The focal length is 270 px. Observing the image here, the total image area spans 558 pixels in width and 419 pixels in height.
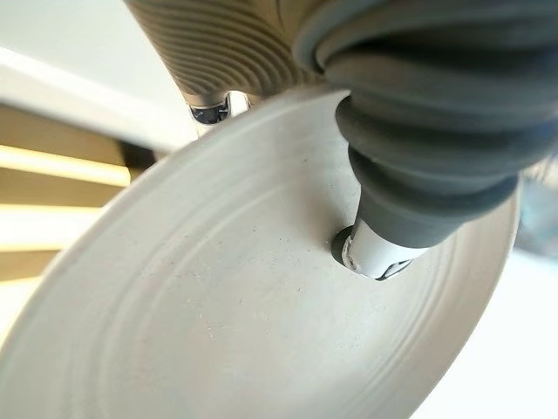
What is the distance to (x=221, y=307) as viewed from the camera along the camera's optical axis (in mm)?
129

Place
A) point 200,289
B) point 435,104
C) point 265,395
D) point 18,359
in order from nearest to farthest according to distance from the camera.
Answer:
point 435,104 < point 18,359 < point 200,289 < point 265,395

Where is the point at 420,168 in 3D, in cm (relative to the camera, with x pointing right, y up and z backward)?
(3.3, 1.4, -6.7)

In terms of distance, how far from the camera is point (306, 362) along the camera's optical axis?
6.99 inches

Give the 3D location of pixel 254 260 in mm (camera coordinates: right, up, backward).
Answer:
(-13, -15, -118)

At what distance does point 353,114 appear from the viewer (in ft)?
0.238

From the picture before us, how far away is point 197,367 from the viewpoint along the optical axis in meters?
0.146

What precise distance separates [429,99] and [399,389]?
8.51 inches

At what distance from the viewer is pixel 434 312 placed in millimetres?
182

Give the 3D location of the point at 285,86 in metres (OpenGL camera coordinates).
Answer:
(0.000, 0.053, -0.104)

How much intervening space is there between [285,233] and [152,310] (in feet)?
0.213

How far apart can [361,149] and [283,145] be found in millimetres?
25

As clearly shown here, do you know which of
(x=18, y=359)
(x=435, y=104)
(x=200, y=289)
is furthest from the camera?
(x=200, y=289)

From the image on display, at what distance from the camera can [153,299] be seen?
113 mm

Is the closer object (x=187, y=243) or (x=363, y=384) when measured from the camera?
(x=187, y=243)

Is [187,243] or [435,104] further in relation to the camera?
[187,243]

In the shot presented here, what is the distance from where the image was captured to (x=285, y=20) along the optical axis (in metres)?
0.065

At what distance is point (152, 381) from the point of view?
13.2 cm

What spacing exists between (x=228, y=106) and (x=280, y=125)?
85 millimetres

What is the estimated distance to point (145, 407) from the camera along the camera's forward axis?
13.4 cm

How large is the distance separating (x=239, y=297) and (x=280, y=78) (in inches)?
3.72

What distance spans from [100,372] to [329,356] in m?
0.132

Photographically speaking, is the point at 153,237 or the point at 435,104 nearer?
the point at 435,104
